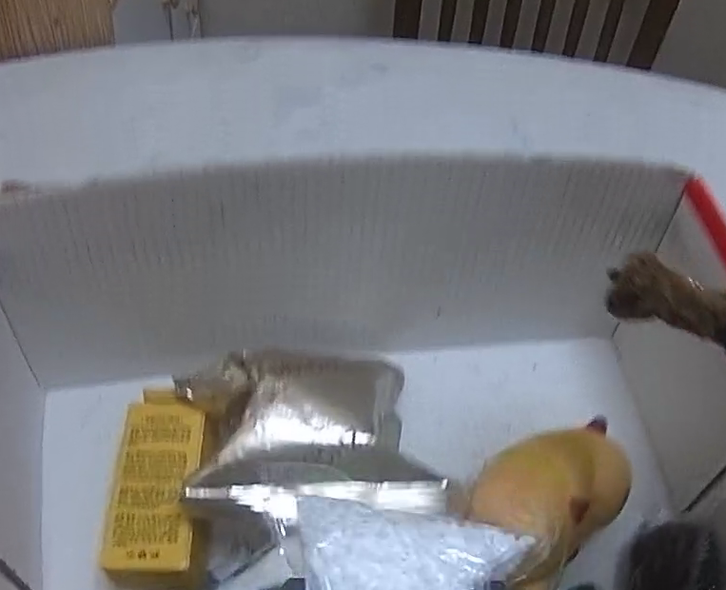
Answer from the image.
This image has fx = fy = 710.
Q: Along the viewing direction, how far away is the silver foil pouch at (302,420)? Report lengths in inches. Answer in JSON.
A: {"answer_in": 8.8}
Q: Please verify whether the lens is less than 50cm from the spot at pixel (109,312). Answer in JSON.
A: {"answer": true}
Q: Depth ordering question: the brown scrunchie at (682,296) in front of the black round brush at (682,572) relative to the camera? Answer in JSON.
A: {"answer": true}
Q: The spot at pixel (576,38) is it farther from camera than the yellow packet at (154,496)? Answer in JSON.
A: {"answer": true}
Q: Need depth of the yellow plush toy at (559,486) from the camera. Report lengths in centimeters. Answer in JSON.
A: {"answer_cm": 23.2}
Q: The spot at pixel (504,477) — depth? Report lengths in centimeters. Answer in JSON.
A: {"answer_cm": 23.7}
